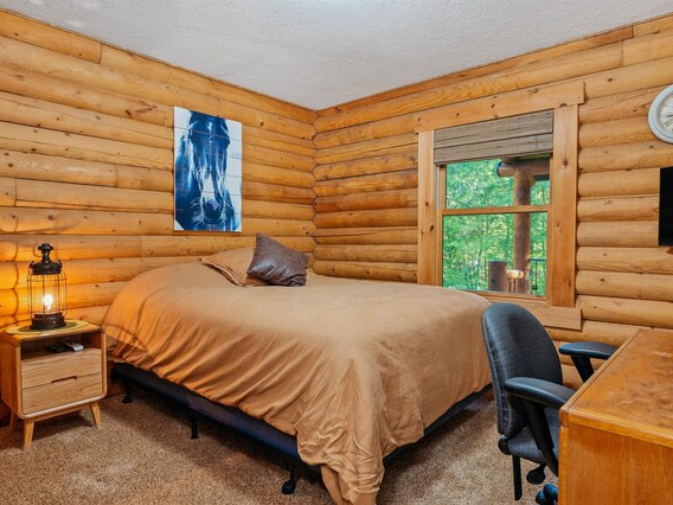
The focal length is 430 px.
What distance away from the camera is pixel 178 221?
3.78 meters

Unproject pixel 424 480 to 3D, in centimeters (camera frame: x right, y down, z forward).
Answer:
(44, 114, 216)

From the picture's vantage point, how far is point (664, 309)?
2.94 metres

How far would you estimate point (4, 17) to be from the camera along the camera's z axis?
2.86 meters

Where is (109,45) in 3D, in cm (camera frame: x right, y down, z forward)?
(-177, -161, 335)

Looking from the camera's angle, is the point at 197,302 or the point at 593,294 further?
the point at 593,294

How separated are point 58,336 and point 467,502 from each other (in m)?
2.48

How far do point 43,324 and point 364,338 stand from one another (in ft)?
6.83

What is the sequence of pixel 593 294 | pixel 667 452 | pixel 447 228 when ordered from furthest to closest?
pixel 447 228 → pixel 593 294 → pixel 667 452

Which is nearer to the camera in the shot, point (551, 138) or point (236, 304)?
point (236, 304)

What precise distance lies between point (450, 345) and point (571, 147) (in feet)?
6.33

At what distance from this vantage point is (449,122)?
3981 millimetres

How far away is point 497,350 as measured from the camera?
1.63 meters

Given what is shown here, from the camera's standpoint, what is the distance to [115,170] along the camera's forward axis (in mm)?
3396

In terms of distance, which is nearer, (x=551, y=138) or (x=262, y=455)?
(x=262, y=455)

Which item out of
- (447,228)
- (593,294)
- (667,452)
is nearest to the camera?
(667,452)

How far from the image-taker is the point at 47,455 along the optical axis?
242cm

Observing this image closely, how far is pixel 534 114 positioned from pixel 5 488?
13.7 feet

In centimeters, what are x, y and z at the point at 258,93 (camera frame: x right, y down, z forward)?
(-80, -164, 444)

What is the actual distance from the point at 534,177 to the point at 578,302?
3.57 ft

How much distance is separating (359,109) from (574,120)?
2.18 meters

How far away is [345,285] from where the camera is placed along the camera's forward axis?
353cm

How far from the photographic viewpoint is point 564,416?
1.06m
